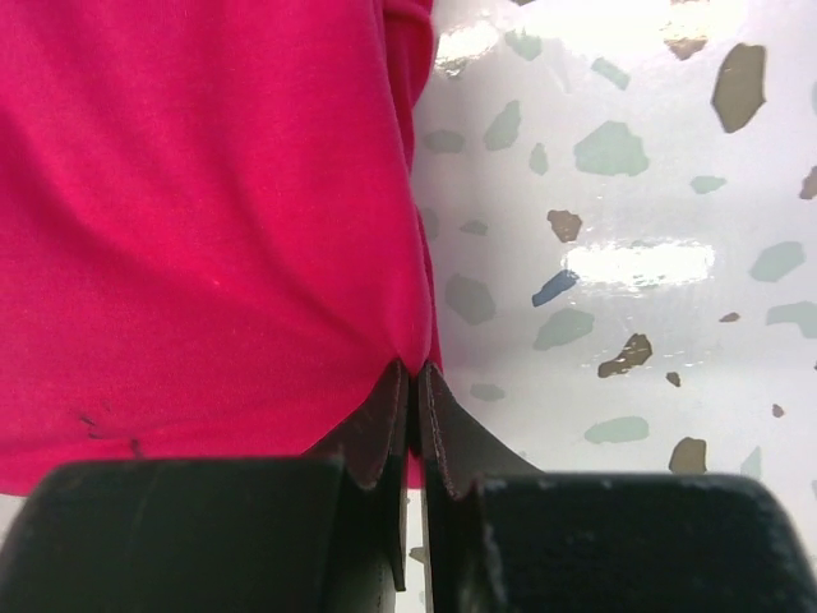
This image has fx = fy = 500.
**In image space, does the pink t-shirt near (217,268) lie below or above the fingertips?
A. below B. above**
B

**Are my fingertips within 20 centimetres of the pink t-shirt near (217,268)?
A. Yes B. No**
A

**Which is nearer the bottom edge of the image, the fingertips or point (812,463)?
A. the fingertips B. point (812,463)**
B

